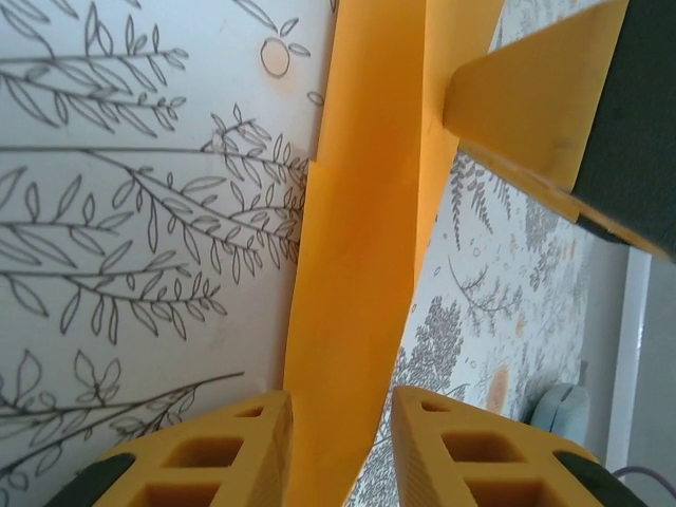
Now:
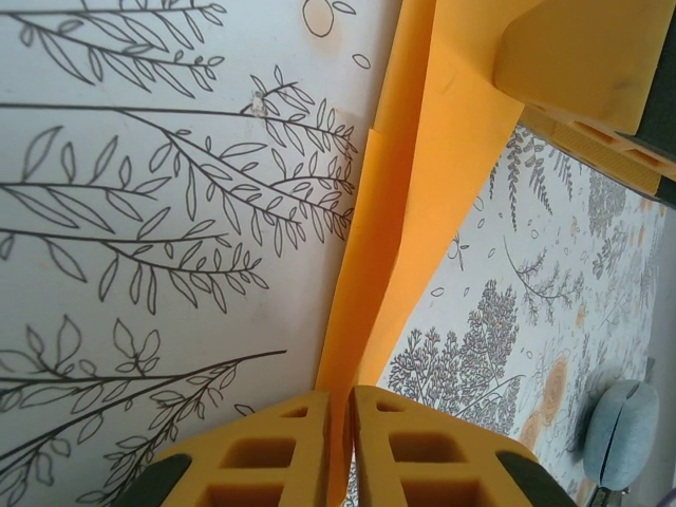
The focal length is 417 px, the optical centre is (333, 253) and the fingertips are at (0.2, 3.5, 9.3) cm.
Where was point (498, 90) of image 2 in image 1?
[446, 128]
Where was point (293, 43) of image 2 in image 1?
[251, 83]
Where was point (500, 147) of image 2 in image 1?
[442, 177]
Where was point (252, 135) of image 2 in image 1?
[212, 170]
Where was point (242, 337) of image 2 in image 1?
[201, 362]
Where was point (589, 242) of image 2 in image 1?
[527, 257]
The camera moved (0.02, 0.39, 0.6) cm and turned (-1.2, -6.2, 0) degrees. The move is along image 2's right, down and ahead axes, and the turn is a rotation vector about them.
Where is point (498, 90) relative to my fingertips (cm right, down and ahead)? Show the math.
In image 1: (446, 128)
Lens distortion: small
Corrected for the turn = (446, 128) rotated by (1.2, 6.2, 0) degrees = (497, 114)
Shift in y = 114 - 90 = 24 px
Pixels from centre = 114 - 253 = -139 px
Depth = (focal length * move down - pixels from centre * move ahead) / shift = (417 * 0.39 - (-139) * 0.6) / 24 = (162.63 - (-83.4)) / 24 = 246.03 / 24 = 10.3 cm
Right of the camera = (x - centre x) * depth / focal length = (498 - 333) * 10.3 / 417 = 4.1 cm
Down from the camera = (y - centre y) * depth / focal length = (90 - 253) * 10.3 / 417 = -4.0 cm
Offset = (right, down, depth) - fingertips = (4.1, -4.0, 10.3) - (0.2, 3.5, 9.3) = (3.9, -7.5, 1.0) cm
Between the fingers? no
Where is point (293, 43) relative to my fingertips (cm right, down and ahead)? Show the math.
In image 1: (251, 83)
Lens distortion: small
Corrected for the turn = (251, 83) rotated by (1.2, 6.2, 0) degrees = (297, 75)
Shift in y = 75 - 43 = 32 px
Pixels from centre = 75 - 253 = -178 px
Depth = (focal length * move down - pixels from centre * move ahead) / shift = (417 * 0.39 - (-178) * 0.6) / 32 = (162.63 - (-106.8)) / 32 = 269.43 / 32 = 8.4 cm
Right of the camera = (x - centre x) * depth / focal length = (293 - 333) * 8.4 / 417 = -0.8 cm
Down from the camera = (y - centre y) * depth / focal length = (43 - 253) * 8.4 / 417 = -4.2 cm
Offset = (right, down, depth) - fingertips = (-0.8, -4.2, 8.4) - (0.2, 3.5, 9.3) = (-1.0, -7.7, -0.9) cm
Between the fingers? no
